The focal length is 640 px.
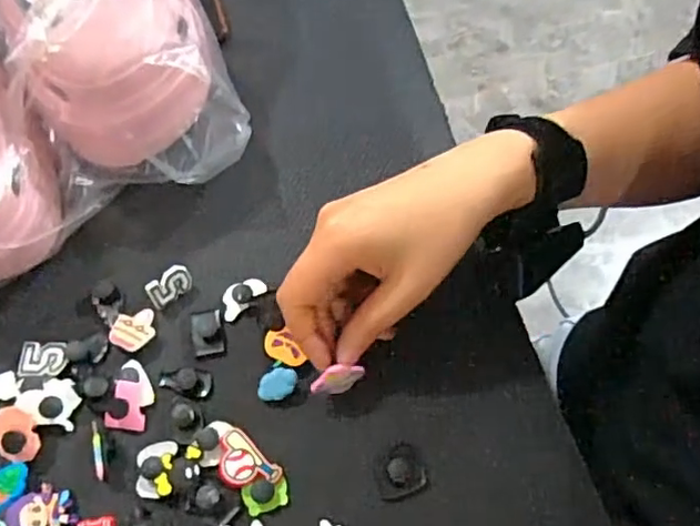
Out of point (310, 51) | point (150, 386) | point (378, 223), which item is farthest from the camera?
point (310, 51)

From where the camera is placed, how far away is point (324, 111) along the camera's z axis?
443mm

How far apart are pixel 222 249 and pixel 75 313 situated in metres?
0.090

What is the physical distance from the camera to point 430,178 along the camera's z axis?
326 millimetres

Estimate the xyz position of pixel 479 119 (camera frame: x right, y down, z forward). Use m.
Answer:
(0.300, -0.332, 1.488)

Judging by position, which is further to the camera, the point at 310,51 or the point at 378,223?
the point at 310,51

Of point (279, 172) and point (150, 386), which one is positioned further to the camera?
point (279, 172)

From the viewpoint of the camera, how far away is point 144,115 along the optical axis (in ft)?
1.204

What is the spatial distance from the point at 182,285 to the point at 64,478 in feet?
0.390

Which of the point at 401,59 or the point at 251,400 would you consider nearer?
the point at 251,400

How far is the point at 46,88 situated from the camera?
357 millimetres

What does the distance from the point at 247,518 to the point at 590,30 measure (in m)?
1.593

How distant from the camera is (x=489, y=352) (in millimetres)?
357

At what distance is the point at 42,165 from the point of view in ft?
1.204

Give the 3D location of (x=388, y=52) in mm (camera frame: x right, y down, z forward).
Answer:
(28, -154, 472)

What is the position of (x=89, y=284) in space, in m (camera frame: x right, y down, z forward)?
(-0.152, 0.013, 0.371)

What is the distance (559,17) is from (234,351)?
1.531m

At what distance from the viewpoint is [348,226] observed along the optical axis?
30.8 cm

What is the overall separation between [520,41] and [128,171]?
4.562 feet

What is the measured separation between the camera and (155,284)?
1.180ft

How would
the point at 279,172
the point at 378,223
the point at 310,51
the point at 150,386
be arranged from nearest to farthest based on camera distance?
1. the point at 378,223
2. the point at 150,386
3. the point at 279,172
4. the point at 310,51

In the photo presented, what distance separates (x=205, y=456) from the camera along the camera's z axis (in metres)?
0.327

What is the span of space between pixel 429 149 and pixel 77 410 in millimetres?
267
